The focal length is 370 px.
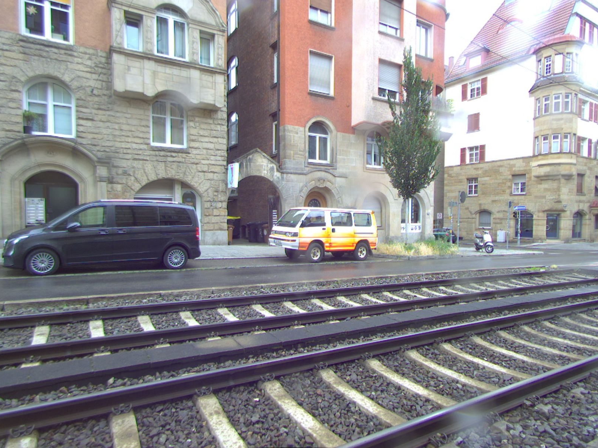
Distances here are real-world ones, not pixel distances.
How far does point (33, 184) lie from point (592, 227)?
146 feet

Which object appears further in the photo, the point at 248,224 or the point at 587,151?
the point at 587,151

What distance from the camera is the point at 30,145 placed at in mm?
12535

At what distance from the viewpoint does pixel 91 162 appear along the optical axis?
44.4 ft

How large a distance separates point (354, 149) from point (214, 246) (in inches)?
378

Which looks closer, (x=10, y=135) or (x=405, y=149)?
(x=10, y=135)

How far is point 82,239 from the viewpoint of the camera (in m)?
9.35

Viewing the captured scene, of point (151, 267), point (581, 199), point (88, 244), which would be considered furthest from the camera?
point (581, 199)

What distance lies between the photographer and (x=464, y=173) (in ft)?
129

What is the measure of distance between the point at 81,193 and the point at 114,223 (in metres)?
5.05

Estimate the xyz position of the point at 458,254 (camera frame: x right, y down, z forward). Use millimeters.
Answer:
(7276, 1361, 16897)

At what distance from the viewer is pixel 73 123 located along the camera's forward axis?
43.5ft

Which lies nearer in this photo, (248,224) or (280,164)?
(280,164)

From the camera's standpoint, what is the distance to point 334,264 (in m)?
13.3

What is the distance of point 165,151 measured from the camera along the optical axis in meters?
14.9

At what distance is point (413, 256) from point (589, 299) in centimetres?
810

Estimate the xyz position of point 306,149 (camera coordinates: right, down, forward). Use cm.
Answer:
(45, -435, 2251)

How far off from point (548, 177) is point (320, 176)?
81.4 ft

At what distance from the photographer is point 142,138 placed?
1440cm

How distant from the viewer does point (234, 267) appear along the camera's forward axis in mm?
10755

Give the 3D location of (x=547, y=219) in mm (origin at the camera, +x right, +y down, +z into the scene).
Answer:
(22497, -406, 33722)

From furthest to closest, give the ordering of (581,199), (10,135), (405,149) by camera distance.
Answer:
(581,199) → (405,149) → (10,135)

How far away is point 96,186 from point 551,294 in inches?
562
